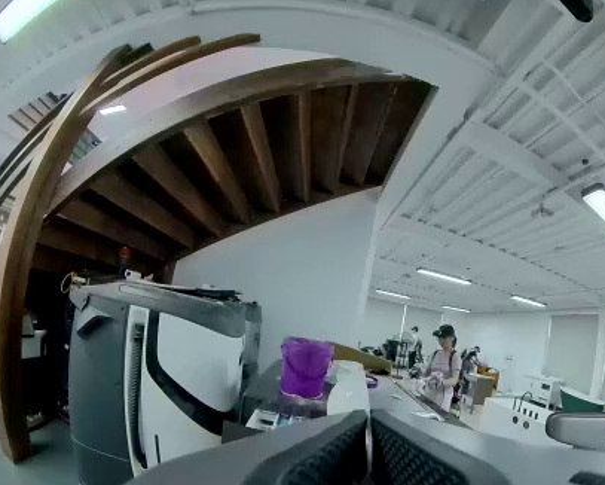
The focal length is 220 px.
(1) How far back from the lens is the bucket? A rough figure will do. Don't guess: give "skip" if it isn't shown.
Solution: Its depth is about 0.6 metres.
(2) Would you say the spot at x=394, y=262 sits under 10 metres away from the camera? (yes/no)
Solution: Yes
